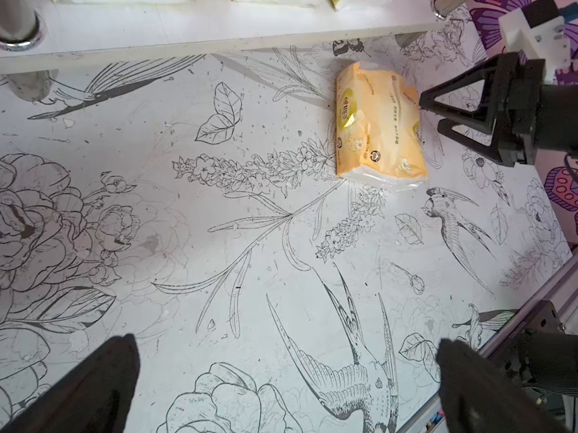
(1) Tool tip moves 0.6 m along its heading. Still short of the loose pack afterwards?
Solution: No.
(2) Lateral offset, tool tip to the loose pack? Answer in meters.
Solution: Right by 0.093 m.
